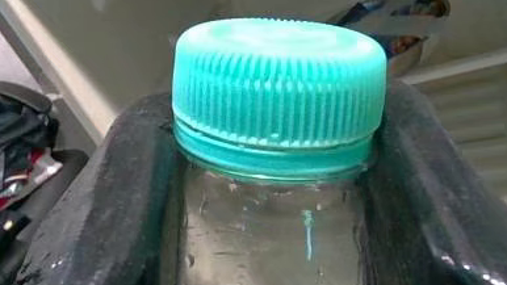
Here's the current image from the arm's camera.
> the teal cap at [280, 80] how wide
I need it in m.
0.030
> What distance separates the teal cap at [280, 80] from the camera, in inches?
2.6
